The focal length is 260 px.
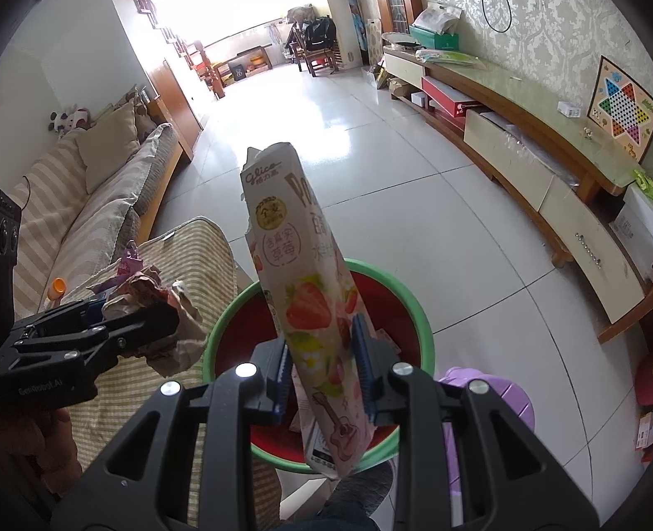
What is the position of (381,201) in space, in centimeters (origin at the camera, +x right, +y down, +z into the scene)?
(20.8, -24.0, 93.6)

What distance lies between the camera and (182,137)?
4.965 ft

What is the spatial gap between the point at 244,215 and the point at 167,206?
2.254ft

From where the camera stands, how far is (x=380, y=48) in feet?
5.651

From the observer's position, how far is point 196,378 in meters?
0.235

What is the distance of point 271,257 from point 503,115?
974mm

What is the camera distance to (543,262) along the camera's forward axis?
63.4cm

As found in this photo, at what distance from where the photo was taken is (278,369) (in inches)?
3.26

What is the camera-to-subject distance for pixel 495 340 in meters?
0.566

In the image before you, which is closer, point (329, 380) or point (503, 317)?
point (329, 380)

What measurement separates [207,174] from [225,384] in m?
1.635

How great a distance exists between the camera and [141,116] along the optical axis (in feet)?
3.637

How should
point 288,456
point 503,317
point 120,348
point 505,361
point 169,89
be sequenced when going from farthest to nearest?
point 169,89 → point 503,317 → point 505,361 → point 288,456 → point 120,348

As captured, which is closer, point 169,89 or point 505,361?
point 505,361

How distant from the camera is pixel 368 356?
0.289ft

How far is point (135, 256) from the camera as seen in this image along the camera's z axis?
0.322 metres

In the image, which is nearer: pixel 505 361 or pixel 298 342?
pixel 298 342

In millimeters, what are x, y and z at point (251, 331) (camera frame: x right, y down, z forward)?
(-99, 88, 321)

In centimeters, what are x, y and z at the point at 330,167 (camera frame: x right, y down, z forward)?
(1.7, -45.5, 113.0)

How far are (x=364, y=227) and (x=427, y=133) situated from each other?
74.1cm

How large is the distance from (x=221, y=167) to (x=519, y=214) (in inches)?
62.54

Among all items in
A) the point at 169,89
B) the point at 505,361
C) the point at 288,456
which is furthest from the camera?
the point at 169,89

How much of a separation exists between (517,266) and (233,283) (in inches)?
31.94
